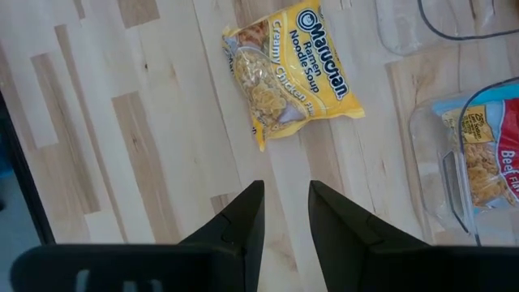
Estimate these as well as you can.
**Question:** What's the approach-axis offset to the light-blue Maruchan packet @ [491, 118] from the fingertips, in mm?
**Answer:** ~151 mm

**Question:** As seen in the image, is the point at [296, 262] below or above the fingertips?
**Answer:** Below

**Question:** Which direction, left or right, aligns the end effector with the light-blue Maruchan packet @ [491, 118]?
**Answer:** Right

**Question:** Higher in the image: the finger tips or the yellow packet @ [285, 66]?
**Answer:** The yellow packet @ [285, 66]

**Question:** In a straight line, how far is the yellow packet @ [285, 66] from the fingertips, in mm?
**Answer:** ~199 mm

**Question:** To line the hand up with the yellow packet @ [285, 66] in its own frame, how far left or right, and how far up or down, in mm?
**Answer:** 14 mm to the right, 40 mm up

